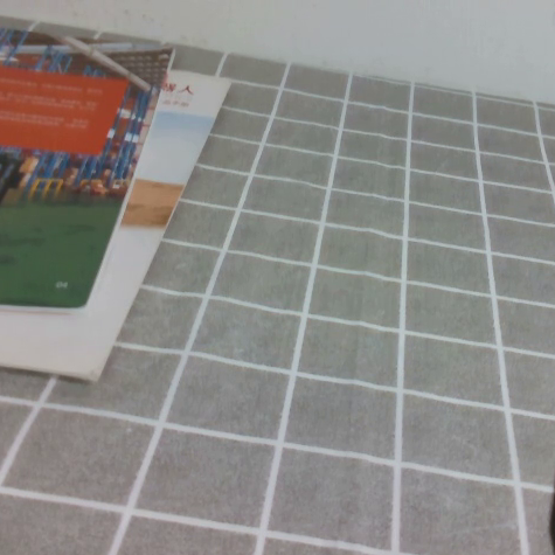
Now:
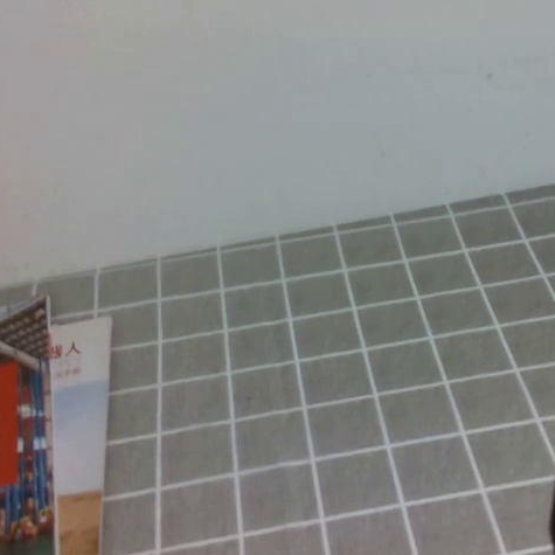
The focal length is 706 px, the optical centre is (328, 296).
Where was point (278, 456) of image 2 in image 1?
[370, 225]
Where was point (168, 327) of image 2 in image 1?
[284, 110]
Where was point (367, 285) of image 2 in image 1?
[495, 140]
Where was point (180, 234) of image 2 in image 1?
[321, 41]
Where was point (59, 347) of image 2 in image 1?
[173, 85]
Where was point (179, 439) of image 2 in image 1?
[271, 184]
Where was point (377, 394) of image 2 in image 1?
[487, 215]
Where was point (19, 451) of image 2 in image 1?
[108, 137]
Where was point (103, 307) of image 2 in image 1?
[224, 77]
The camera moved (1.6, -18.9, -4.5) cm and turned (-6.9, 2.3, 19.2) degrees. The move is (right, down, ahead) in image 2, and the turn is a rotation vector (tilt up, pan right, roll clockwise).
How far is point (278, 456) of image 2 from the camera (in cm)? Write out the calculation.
In image 1: (370, 225)
Lens distortion: small
Corrected for the turn = (370, 225) rotated by (6.9, -2.3, -19.2) degrees = (302, 134)
Disparity in y = 134 - 456 = -322 px
Pixels from centre = 134 - 296 = -162 px
Depth = (focal length · move down - pixels from centre · move ahead) / disparity = (706 · (-18.9) - (-162) · (-4.5)) / (-322) = (-13343.4 - 729) / (-322) = -14072.4 / (-322) = 43.7 cm
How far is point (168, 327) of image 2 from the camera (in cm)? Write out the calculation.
In image 1: (284, 110)
Lens distortion: small
Corrected for the turn = (284, 110) rotated by (6.9, -2.3, -19.2) degrees = (178, 47)
Disparity in y = 47 - 327 = -280 px
Pixels from centre = 47 - 296 = -249 px
Depth = (focal length · move down - pixels from centre · move ahead) / disparity = (706 · (-18.9) - (-249) · (-4.5)) / (-280) = (-13343.4 - 1120.5) / (-280) = -14463.9 / (-280) = 51.7 cm
